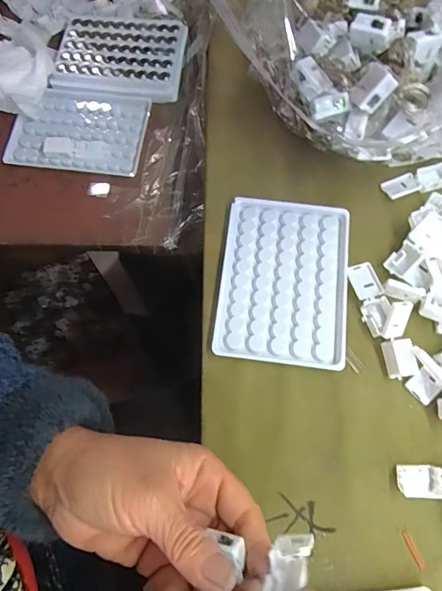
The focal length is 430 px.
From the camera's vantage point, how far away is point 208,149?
1.233 ft

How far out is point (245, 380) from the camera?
12.02 inches

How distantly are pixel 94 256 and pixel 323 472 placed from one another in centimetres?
40.3

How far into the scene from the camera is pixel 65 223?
1.304ft

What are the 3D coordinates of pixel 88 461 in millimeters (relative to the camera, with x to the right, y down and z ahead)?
(-71, 88, 234)

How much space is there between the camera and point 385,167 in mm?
359

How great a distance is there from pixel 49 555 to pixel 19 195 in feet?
1.032

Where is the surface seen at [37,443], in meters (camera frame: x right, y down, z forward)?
(-0.100, 0.080, 0.237)

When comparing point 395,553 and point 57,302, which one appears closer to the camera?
point 395,553

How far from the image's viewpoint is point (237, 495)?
0.246 metres

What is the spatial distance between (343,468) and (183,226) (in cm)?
23.5

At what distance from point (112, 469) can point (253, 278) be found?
0.165m

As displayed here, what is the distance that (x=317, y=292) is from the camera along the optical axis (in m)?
0.325

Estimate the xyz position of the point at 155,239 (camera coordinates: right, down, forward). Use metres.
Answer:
(-0.060, -0.051, 0.393)

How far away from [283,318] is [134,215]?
173 mm

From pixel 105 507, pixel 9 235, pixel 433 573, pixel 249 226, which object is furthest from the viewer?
pixel 9 235

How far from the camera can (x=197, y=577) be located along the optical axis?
20.7 centimetres

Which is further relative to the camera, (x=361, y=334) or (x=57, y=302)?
(x=57, y=302)

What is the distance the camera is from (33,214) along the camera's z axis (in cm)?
39.9

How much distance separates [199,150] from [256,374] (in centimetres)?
22.6

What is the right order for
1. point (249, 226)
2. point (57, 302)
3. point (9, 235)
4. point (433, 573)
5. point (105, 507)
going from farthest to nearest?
point (57, 302) → point (9, 235) → point (249, 226) → point (433, 573) → point (105, 507)

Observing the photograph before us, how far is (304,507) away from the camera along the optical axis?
0.283 m

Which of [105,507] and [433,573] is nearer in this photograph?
[105,507]
